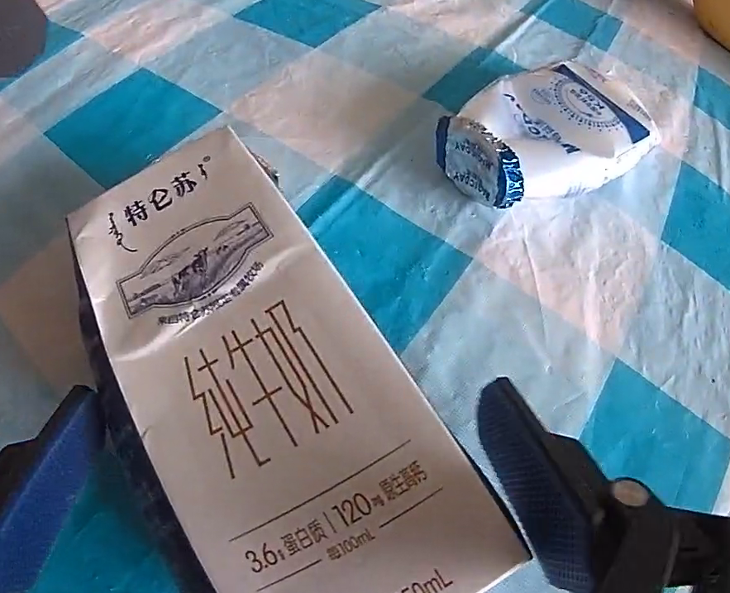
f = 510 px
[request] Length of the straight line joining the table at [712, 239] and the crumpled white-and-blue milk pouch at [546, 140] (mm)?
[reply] Measured in 3D, the distance from the table at [712, 239] to the crumpled white-and-blue milk pouch at [546, 140] is 88 millimeters.
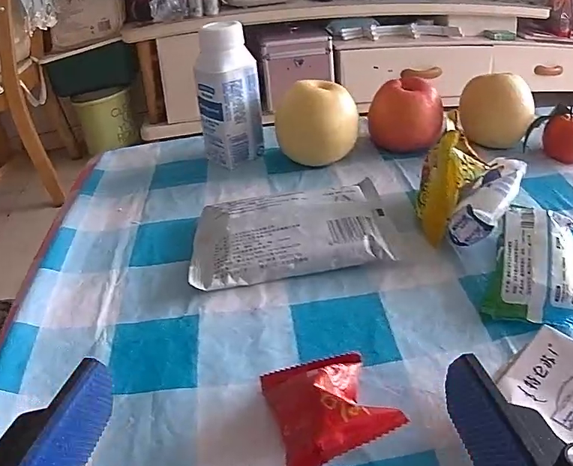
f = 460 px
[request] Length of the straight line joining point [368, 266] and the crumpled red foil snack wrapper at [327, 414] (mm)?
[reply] Measured in 3D, the distance from point [368, 266] to the crumpled red foil snack wrapper at [327, 414] is 143 millimeters.
